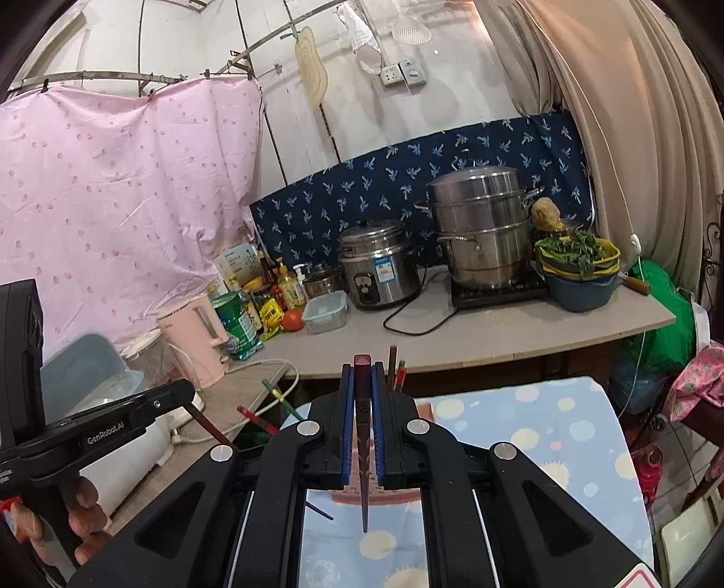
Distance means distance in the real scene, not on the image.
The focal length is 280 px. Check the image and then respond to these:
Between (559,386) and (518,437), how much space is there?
14.6cm

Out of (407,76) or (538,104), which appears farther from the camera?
(407,76)

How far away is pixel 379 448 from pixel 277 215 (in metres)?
1.273

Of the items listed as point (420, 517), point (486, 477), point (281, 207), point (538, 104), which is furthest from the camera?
point (281, 207)

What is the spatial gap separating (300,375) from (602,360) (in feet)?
2.840

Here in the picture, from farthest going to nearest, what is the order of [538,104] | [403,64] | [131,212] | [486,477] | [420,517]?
[403,64], [538,104], [131,212], [420,517], [486,477]

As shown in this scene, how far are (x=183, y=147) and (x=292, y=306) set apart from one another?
0.818 metres

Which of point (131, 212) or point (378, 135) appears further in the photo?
point (378, 135)

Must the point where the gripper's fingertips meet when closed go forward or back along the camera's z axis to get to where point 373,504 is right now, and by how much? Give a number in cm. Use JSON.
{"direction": "forward", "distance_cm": 21.8}

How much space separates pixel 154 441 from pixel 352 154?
1.217 meters

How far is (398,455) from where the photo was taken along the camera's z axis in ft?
0.224

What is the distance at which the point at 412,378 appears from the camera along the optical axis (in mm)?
696

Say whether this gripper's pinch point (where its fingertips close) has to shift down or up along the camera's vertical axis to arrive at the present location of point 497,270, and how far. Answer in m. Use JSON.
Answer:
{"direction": "up", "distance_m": 0.124}

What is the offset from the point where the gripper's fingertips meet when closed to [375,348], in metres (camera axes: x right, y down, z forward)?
(0.028, 0.078, 0.591)

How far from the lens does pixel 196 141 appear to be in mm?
836

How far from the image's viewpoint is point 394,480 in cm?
6.3

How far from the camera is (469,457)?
0.069m

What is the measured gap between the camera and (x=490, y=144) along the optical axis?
0.832 metres

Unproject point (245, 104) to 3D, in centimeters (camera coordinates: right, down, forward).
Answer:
(-54.6, -92.5, 96.9)

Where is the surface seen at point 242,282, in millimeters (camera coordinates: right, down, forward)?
(-522, -91, 1124)

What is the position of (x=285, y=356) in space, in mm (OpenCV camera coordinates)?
(-239, 160, 819)

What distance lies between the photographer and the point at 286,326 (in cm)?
96.5

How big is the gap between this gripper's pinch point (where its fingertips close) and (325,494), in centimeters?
38.8

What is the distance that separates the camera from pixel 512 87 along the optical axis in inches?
29.76

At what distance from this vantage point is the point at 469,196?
61.4 centimetres

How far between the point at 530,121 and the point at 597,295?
690 mm

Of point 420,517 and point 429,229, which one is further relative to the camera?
point 429,229
